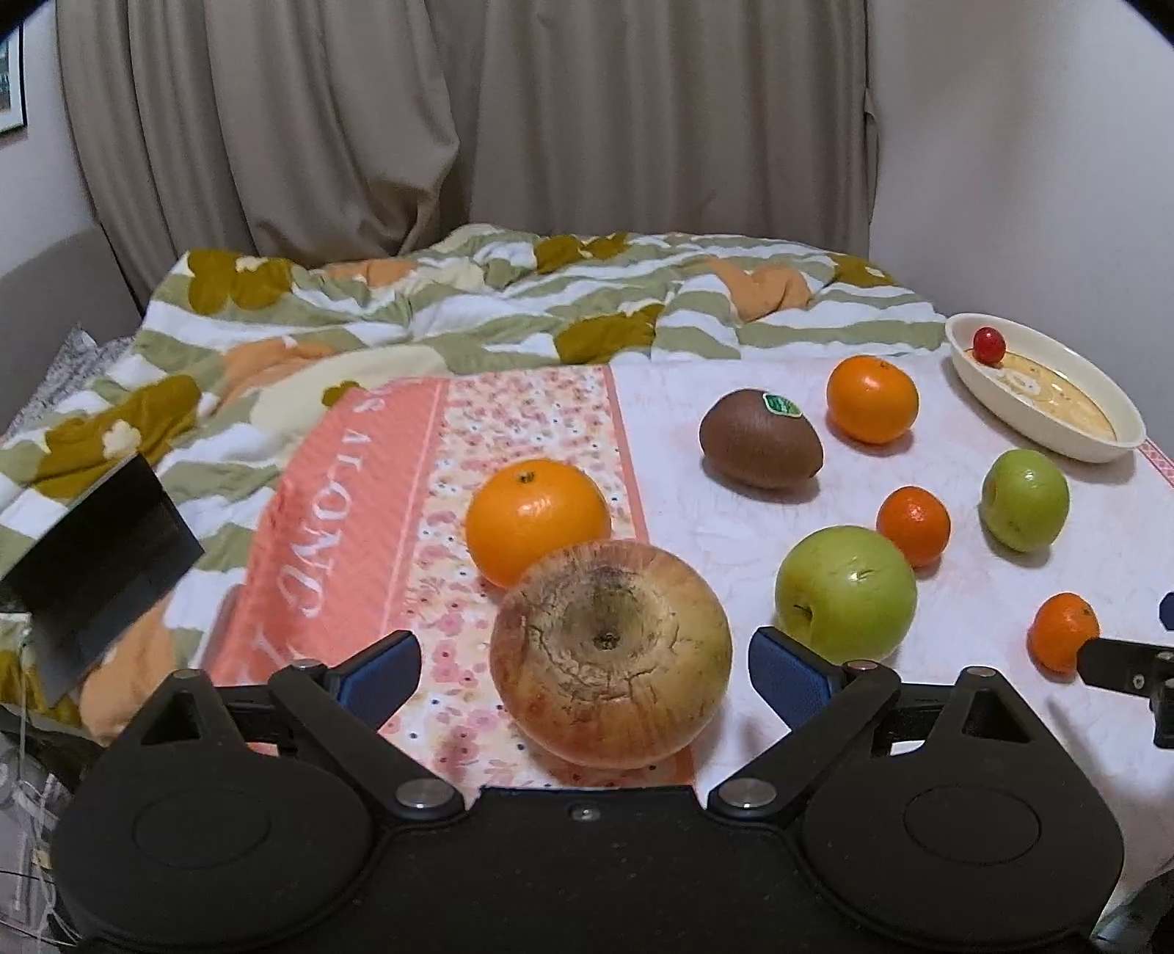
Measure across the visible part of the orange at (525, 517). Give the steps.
True size ≈ 5.6 cm
Edge pixels: (467, 548), (593, 483)
Apparent size = √((593 − 467)² + (548 − 483)²) = 142 px
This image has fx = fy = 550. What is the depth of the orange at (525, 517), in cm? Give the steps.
Depth = focal length × true size ÷ apparent size = 550 × 5.6 ÷ 142 = 21.7 cm
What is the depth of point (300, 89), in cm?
86.3
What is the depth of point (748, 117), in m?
1.136
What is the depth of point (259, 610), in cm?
19.2
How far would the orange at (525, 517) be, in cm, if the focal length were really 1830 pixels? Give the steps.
Depth = focal length × true size ÷ apparent size = 1830 × 5.6 ÷ 142 = 72.2 cm
